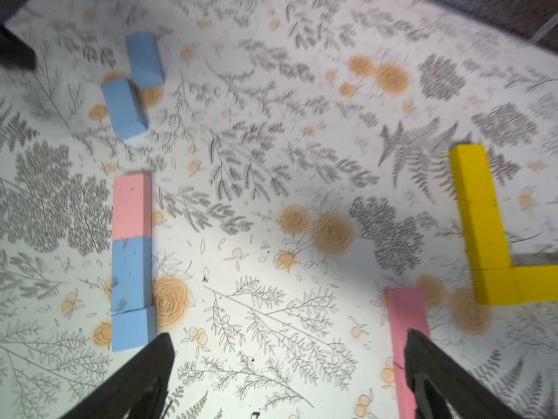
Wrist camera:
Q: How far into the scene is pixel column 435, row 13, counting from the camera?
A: ~31.3 centimeters
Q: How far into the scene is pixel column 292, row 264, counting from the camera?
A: ~23.5 centimeters
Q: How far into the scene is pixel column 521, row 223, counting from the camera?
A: ~24.2 centimeters
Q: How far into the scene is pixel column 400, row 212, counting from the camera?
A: ~24.7 centimeters
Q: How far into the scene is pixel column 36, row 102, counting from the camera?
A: ~28.4 centimeters
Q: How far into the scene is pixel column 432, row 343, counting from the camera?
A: ~7.9 centimeters
